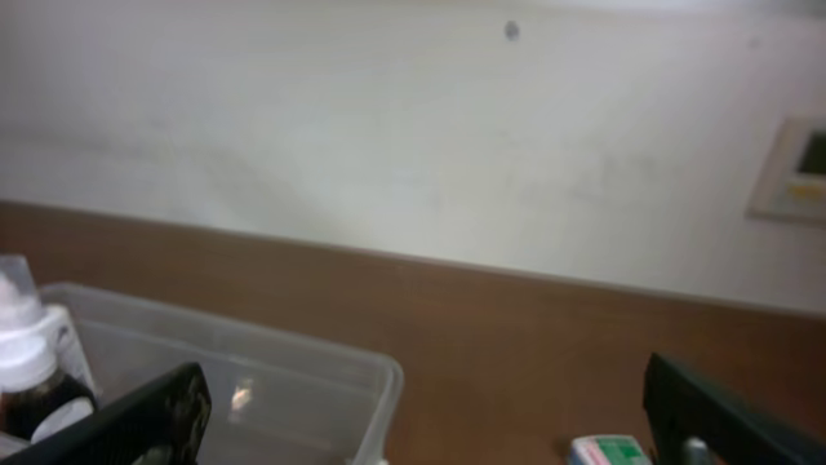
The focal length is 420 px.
> Answer true or false: in the wrist camera view, the gripper is to the right of the white cap @ (27,355).
true
> To centre the white cap @ (27,355) by extending the frame, which side should I extend, left or right?
left
